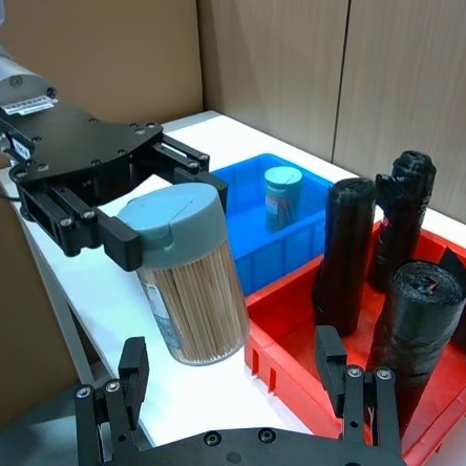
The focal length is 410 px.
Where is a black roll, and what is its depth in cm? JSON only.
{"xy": [351, 204], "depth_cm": 33.9}
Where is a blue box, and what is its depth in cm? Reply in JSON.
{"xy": [267, 255], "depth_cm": 45.7}
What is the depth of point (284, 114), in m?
0.80
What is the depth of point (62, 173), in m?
0.20
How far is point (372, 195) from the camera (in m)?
0.34
